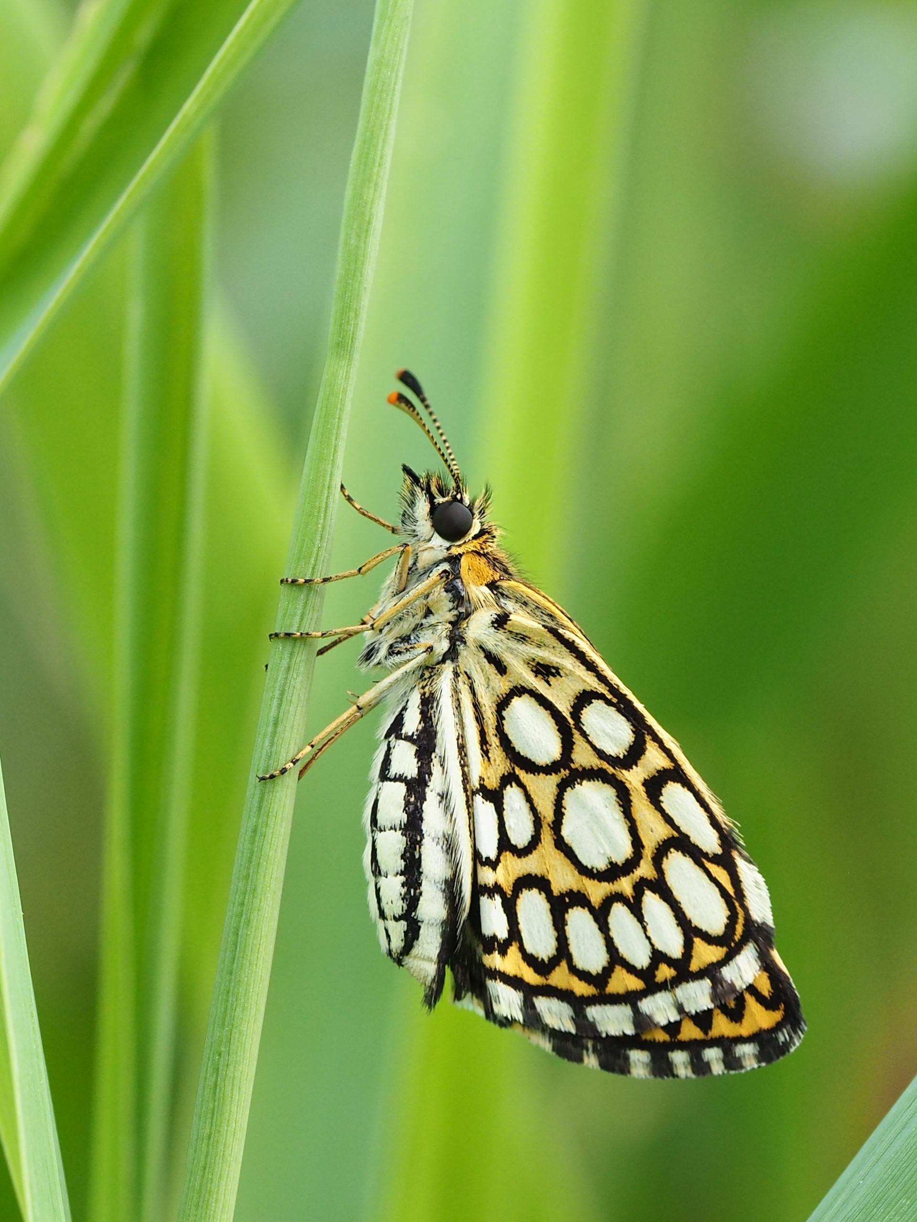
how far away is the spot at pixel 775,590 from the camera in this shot 6.1 centimetres
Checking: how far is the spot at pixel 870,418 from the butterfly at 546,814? 2.2 centimetres
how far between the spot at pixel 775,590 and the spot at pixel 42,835 3.1 centimetres
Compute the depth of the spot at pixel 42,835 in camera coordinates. 6.4 centimetres
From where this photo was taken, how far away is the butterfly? 4.9 centimetres
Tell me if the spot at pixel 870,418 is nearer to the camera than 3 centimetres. no
